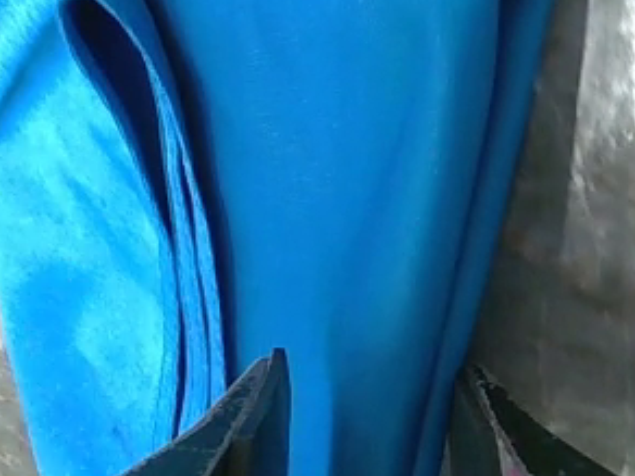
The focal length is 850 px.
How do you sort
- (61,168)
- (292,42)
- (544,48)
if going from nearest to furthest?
(544,48)
(292,42)
(61,168)

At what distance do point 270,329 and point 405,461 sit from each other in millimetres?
40

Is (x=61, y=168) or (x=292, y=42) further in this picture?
(x=61, y=168)

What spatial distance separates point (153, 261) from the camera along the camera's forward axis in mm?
190

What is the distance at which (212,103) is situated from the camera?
159 mm

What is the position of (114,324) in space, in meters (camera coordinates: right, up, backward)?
(-0.049, -0.021, -0.209)

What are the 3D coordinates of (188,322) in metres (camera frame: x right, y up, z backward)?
(-0.028, -0.019, -0.189)

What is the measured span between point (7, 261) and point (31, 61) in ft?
0.204

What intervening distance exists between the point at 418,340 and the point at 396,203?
22mm

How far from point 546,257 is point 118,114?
3.45 inches

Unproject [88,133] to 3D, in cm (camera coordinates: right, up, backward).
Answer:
(-4.7, 2.2, -18.1)

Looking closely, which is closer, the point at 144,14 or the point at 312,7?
the point at 312,7

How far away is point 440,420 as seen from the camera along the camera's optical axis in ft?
0.471

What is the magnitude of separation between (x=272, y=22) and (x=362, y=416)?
69 millimetres

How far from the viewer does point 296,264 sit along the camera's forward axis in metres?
0.158

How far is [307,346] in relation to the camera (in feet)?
0.529

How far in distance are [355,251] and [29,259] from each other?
104mm

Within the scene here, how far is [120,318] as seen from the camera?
0.677 feet

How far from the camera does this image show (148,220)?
183mm

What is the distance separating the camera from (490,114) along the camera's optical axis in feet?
0.394

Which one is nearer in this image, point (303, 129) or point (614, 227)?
point (614, 227)

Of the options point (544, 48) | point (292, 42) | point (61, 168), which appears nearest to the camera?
point (544, 48)

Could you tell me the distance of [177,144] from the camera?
0.547 ft
